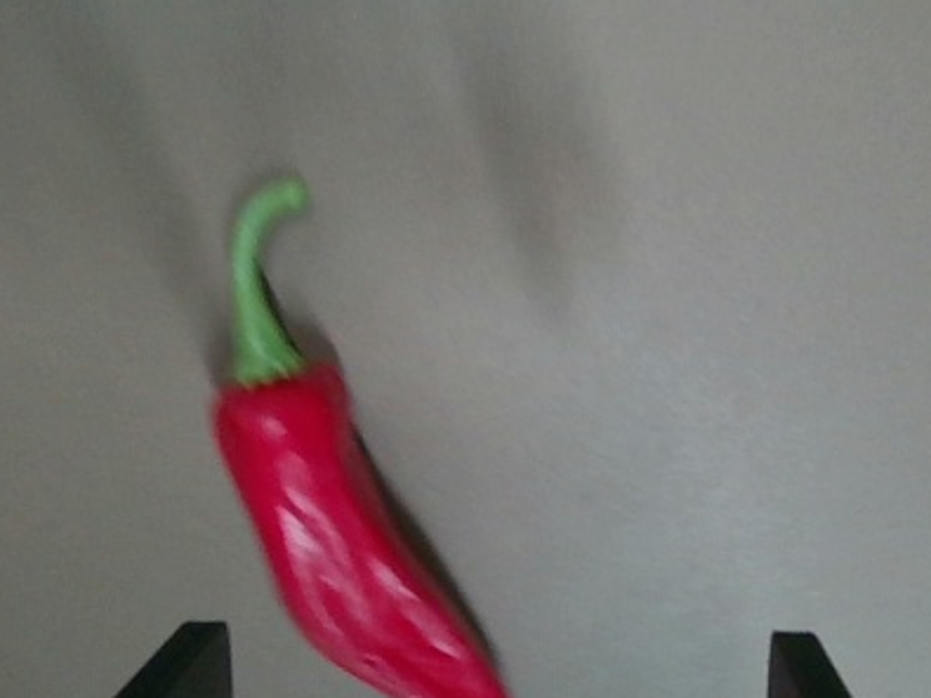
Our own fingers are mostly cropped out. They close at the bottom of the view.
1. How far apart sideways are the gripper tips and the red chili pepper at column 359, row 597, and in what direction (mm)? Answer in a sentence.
The TCP must translate sideways to align with the red chili pepper at column 359, row 597, by 39 mm left.
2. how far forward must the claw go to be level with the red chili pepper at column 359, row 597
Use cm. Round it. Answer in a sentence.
To be level with the red chili pepper at column 359, row 597, the gripper must still advance 6 cm.
